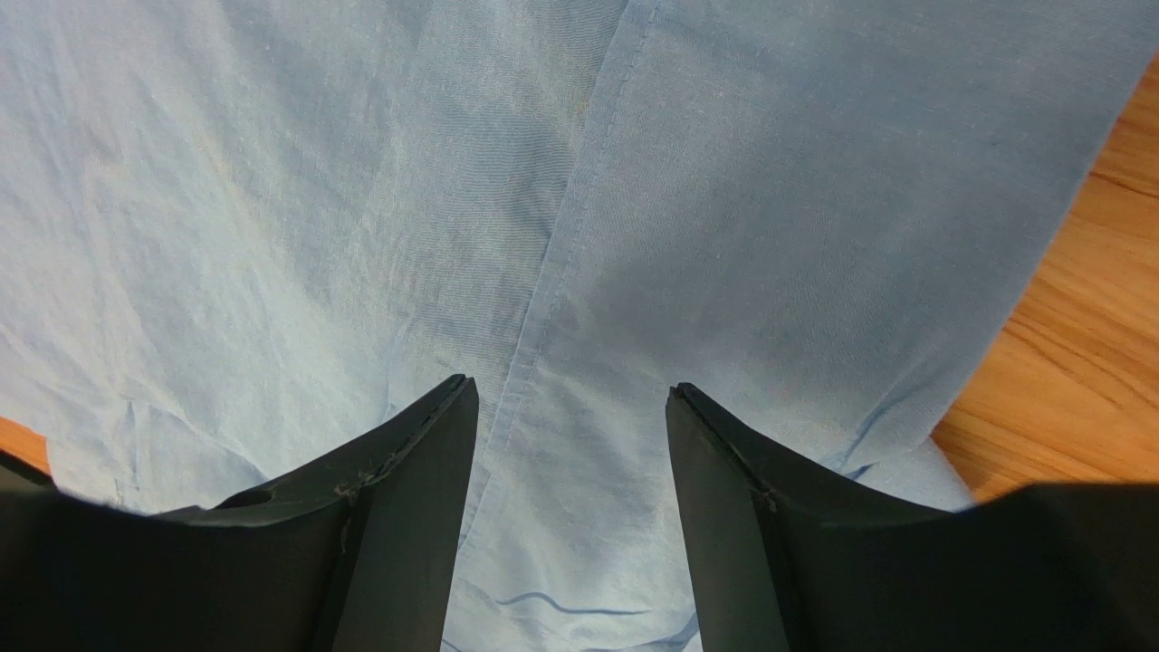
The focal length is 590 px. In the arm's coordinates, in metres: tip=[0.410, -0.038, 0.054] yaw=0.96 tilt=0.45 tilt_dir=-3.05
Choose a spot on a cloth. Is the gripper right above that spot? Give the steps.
Cloth: at (581, 200)
Where the gripper would land: (608, 319)
Offset right in the image ≈ -0.008 m
Offset up in the image ≈ 0.037 m
Image right, in the arm's axes = (cos(yaw), sin(yaw)) = (cos(0.96), sin(0.96)) = (0.574, 0.819)
Image up, in the arm's axes = (-sin(yaw), cos(yaw)) = (-0.819, 0.574)
Move = offset right × image right + offset up × image up = -0.008 × (0.574, 0.819) + 0.037 × (-0.819, 0.574) = (-0.035, 0.015) m
Target = tip + move = (0.410, -0.038) + (-0.035, 0.015) = (0.375, -0.023) m
Length of the move = √((-0.035)² + 0.015²) = 0.038 m
Lined up (within 0.02 m)? 0.038 ≥ 0.02, so no
